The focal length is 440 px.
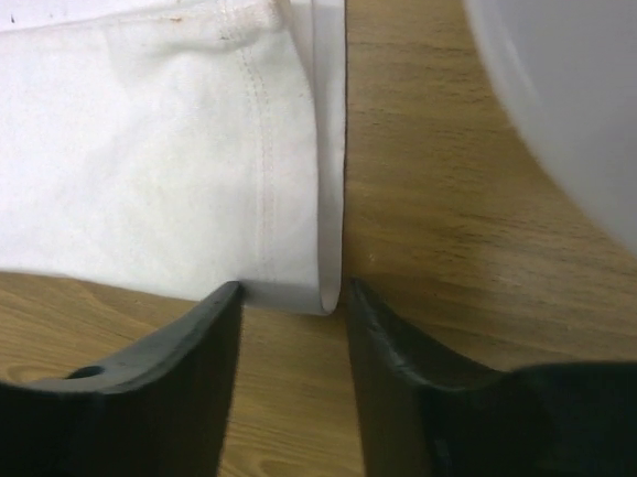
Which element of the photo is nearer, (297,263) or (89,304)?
(297,263)

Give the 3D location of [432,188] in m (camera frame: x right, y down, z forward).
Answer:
(0.035, -0.015, 0.136)

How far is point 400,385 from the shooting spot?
64mm

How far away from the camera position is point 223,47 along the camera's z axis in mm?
125

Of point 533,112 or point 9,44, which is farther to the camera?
point 9,44

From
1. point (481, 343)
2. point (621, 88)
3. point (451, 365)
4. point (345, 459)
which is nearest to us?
point (451, 365)

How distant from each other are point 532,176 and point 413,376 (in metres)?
0.083

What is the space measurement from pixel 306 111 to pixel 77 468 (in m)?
0.108

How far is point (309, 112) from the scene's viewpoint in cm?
13.1

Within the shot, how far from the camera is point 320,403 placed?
0.173 metres

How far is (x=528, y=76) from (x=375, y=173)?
0.165 feet

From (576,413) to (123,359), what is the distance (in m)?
0.075

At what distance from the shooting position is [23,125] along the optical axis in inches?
6.65

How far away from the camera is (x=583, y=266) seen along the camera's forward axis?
129mm

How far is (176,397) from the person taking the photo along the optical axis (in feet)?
0.233

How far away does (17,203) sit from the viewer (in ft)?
0.582

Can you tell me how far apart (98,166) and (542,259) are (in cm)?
15.6

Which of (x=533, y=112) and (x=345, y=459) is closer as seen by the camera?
(x=533, y=112)

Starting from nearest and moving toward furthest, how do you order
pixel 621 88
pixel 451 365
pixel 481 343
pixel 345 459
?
pixel 451 365
pixel 621 88
pixel 481 343
pixel 345 459

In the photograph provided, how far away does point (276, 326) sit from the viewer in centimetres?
16.8

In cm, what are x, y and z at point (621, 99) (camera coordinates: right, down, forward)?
(8.0, -3.7, 11.5)

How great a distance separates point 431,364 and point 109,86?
0.142m

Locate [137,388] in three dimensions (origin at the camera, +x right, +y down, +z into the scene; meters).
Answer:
(-0.026, 0.021, 0.061)
